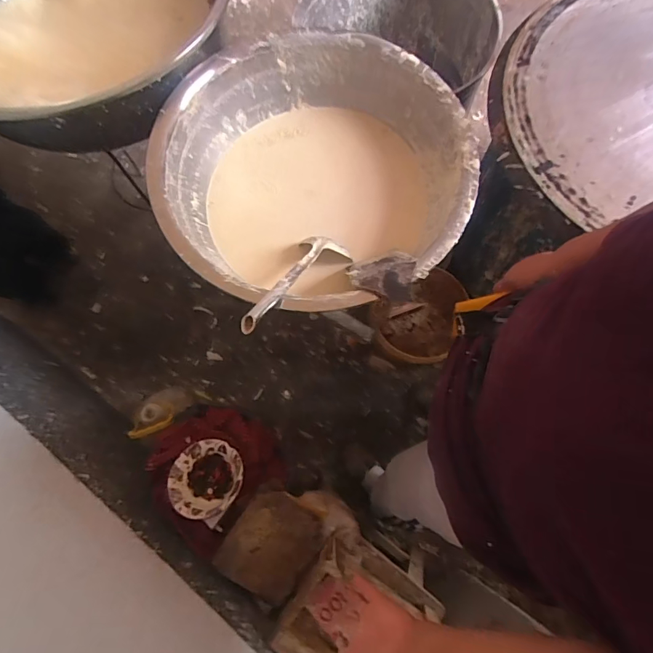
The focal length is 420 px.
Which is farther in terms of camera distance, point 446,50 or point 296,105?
point 446,50

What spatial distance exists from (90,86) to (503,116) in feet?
2.746

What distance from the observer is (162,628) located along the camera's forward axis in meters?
0.570

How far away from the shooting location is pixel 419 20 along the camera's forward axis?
1.253 meters

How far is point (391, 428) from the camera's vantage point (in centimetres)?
125.9

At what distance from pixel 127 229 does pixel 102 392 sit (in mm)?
546

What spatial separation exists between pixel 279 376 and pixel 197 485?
1.619 ft

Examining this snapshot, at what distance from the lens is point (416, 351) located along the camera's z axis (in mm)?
1199

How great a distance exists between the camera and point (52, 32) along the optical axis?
96.3 cm

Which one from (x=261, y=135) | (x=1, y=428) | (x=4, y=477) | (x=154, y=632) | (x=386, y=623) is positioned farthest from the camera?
(x=261, y=135)

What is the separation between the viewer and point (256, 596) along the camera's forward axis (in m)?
0.766

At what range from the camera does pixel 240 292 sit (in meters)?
0.652

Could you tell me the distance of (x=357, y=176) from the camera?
91.8cm

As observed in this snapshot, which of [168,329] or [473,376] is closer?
[473,376]

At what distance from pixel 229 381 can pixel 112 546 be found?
67.7cm

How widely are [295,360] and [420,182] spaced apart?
2.165 ft

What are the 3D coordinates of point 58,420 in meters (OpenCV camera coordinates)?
(-0.572, 0.199, 0.925)

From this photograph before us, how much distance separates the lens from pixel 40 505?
622 millimetres

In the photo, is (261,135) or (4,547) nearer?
(4,547)

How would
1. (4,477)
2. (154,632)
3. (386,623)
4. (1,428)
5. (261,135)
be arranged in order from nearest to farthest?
(386,623), (154,632), (4,477), (1,428), (261,135)

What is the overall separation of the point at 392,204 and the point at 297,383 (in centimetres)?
62.3

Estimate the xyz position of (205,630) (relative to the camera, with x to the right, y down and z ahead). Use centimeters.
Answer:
(-17.4, 43.8, 62.3)

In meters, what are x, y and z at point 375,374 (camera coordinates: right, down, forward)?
(0.153, 0.146, 1.299)
